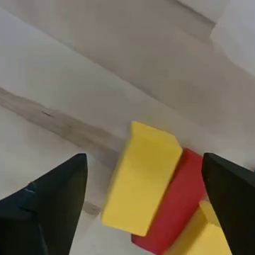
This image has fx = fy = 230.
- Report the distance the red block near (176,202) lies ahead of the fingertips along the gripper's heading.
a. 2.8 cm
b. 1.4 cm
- a
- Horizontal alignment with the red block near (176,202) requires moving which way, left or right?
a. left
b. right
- b
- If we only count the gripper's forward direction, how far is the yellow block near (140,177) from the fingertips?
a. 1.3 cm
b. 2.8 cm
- a
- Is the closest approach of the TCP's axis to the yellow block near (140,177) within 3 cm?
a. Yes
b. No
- a
